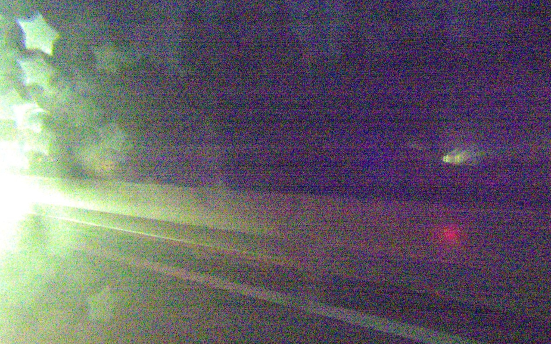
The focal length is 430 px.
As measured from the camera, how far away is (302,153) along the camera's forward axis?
764cm

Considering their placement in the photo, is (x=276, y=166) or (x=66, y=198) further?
(x=66, y=198)

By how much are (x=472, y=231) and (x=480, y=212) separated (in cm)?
21

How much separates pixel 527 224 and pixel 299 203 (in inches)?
98.6

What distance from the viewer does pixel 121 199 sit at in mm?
8038

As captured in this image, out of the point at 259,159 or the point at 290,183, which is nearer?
the point at 290,183

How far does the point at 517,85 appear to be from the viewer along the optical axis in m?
30.9

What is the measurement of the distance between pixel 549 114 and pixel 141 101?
33106mm

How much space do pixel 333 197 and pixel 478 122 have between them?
100 feet

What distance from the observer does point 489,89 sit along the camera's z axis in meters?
32.6

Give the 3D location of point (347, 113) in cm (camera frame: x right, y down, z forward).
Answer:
(652, -522, 3986)

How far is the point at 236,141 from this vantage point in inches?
341

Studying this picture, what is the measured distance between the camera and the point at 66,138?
7633 cm

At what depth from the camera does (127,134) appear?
204 feet

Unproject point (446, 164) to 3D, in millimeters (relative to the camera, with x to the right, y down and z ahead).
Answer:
(2449, -111, 6465)

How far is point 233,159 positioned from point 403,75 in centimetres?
3747

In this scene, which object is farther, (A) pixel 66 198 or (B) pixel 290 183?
(A) pixel 66 198

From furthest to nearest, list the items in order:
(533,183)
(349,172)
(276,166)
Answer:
1. (276,166)
2. (349,172)
3. (533,183)

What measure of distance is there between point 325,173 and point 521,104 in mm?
29749

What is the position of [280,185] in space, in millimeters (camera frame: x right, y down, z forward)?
(58, 202, 6689)

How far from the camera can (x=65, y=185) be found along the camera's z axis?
366 inches

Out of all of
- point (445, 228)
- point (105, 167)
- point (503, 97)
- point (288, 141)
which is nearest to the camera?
point (445, 228)

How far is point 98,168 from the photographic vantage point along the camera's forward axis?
10.4 meters
